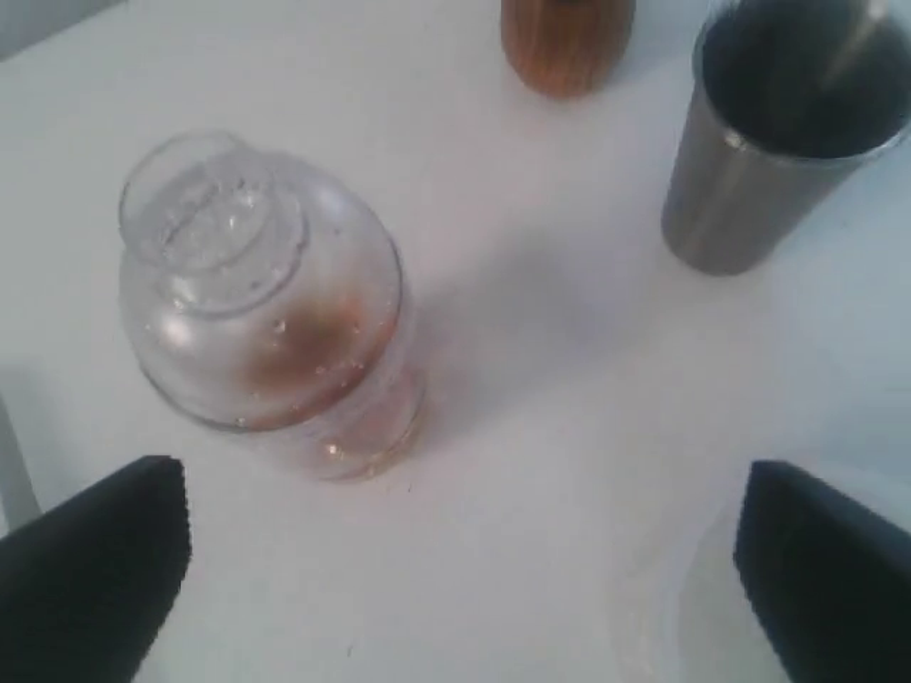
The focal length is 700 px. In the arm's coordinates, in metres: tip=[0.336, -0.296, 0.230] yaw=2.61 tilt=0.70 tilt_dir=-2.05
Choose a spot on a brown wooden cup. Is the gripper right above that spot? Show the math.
Brown wooden cup: pixel (568, 40)
Going straight down, the gripper lands at: (477, 538)
Gap right in the picture ~ 0.052 m
Gap up in the picture ~ 0.252 m
Picture right, in the arm's axes = (cos(yaw), sin(yaw)) = (cos(2.61), sin(2.61)) = (-0.862, 0.507)
Picture up, in the arm's axes = (-sin(yaw), cos(yaw)) = (-0.507, -0.862)
Move = gap right * picture right + gap up * picture up = 0.052 * (-0.862, 0.507) + 0.252 * (-0.507, -0.862) = (-0.173, -0.191) m
New position = tip + move = (0.336, -0.296) + (-0.173, -0.191) = (0.163, -0.487) m
Distance to move = sqrt((-0.173)**2 + (-0.191)**2) = 0.258 m
Lined up (within 0.02 m)? 0.258 >= 0.02, so no
